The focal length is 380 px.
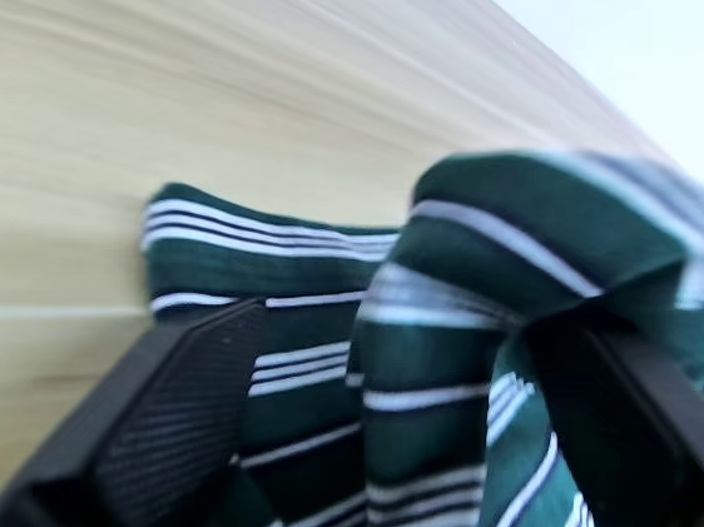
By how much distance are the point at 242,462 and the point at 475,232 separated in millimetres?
71

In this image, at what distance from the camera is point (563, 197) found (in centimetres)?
6.4

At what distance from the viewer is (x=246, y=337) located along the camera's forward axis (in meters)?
0.081

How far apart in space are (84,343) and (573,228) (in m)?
0.105

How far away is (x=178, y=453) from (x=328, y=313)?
0.196 ft

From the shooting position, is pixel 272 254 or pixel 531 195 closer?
pixel 531 195

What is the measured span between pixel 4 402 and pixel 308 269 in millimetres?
76

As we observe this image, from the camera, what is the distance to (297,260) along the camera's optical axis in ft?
0.389

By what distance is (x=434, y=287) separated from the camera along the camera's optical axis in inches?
2.86

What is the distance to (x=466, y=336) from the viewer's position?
72 mm

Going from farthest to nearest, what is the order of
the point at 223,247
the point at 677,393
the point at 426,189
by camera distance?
the point at 223,247 → the point at 426,189 → the point at 677,393

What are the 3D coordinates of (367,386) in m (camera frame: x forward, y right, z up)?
(0.074, 0.003, -0.025)

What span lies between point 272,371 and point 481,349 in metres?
0.054

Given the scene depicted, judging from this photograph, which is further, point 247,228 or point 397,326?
point 247,228

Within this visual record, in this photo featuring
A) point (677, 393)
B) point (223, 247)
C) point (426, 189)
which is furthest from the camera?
point (223, 247)

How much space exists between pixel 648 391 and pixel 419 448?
39mm

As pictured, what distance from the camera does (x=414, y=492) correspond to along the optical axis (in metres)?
0.071

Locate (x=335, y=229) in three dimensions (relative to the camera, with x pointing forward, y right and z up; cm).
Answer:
(13.7, -0.6, 1.2)

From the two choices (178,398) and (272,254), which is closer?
(178,398)

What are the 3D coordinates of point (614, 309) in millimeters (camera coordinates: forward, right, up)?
(65, 46, -8)

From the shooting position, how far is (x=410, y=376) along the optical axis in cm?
7.0

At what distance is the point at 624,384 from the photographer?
0.183 ft

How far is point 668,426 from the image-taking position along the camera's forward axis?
49 millimetres
